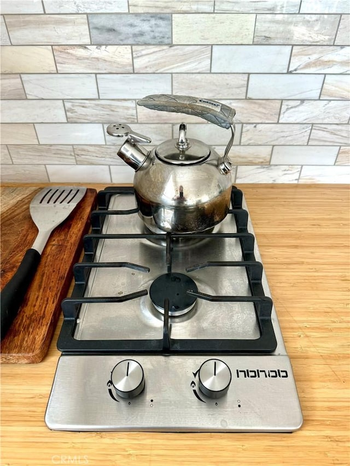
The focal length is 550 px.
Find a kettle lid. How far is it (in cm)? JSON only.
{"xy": [182, 150], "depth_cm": 86.9}
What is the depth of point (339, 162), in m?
1.096
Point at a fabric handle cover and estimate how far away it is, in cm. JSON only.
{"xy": [191, 107], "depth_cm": 82.9}
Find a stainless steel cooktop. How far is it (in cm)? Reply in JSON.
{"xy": [170, 331], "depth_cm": 78.1}
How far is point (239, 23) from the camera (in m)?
0.936
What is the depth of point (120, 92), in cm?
101.0
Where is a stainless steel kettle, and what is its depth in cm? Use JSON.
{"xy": [180, 169], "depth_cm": 84.6}
